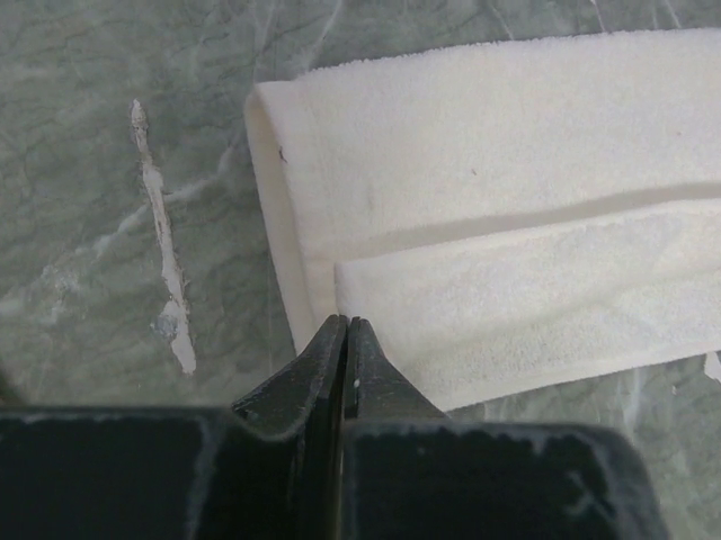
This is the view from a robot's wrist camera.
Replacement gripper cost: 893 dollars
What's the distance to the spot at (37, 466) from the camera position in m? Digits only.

0.032

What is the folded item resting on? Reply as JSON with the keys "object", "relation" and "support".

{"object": "folded cloth", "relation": "on", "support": "marbled surface"}

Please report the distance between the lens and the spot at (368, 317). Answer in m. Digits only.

0.178

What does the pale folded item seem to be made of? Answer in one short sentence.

It seems to be made of a soft, fuzzy fabric like terry cloth.

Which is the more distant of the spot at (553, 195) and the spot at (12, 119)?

spot at (553, 195)

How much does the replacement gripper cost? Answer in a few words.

893 dollars

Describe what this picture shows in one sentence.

A folded off-white cloth lies on a worn, grey-green marbled surface, with the dark jaws of a gripper pointing towards it from the bottom edge.

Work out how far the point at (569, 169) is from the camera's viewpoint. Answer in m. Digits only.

0.211

